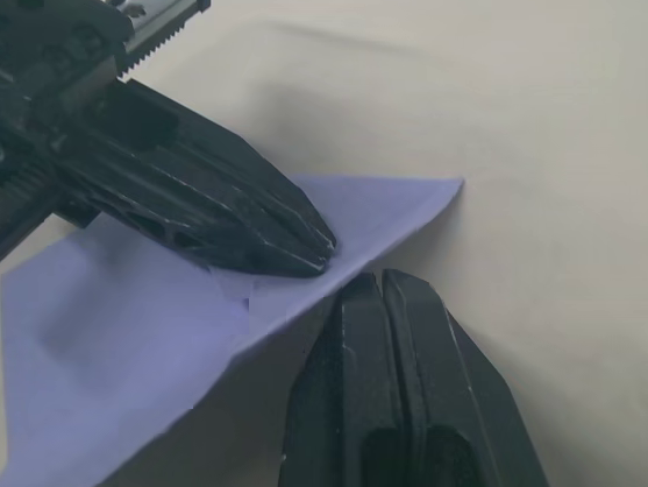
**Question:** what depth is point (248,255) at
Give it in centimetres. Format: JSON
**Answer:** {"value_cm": 10.9}

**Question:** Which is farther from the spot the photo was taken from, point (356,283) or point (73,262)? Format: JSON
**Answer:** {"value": "point (73,262)"}

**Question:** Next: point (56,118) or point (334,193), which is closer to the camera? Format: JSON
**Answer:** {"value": "point (56,118)"}

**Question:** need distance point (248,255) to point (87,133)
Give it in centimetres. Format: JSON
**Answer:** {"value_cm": 4.7}

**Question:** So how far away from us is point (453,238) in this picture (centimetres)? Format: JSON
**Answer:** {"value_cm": 11.1}

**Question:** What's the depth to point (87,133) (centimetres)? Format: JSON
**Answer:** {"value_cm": 10.7}

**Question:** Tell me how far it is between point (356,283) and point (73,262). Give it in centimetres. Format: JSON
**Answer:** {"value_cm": 10.3}

